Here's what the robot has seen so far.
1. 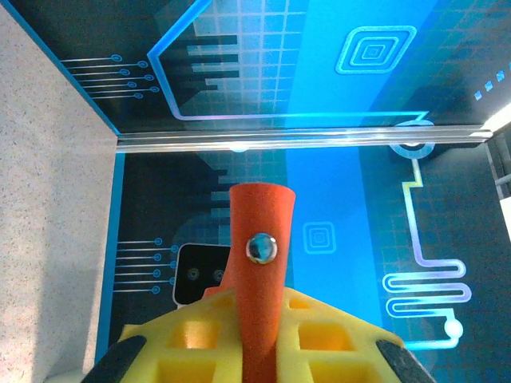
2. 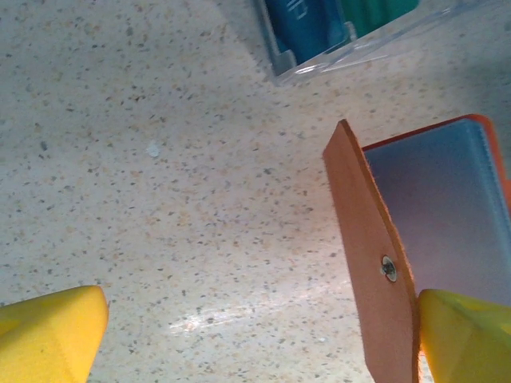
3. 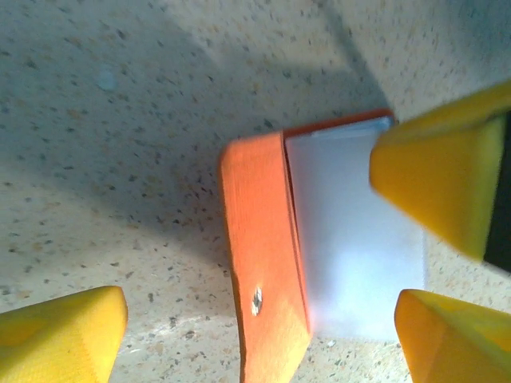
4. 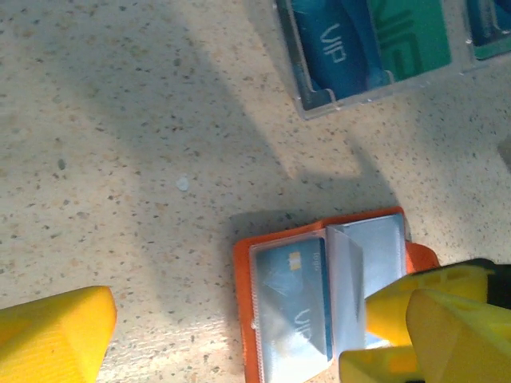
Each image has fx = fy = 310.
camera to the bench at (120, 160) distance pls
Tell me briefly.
The bench at (120, 160) sits about 17.2cm away.
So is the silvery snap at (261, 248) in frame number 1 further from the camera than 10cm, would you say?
No.
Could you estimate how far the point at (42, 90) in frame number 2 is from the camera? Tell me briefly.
The point at (42, 90) in frame number 2 sits about 18.1cm away.
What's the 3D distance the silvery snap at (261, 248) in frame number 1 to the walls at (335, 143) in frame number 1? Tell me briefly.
Around 78.4cm, point to point.
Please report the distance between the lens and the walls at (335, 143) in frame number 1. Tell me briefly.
That's 80.7cm.
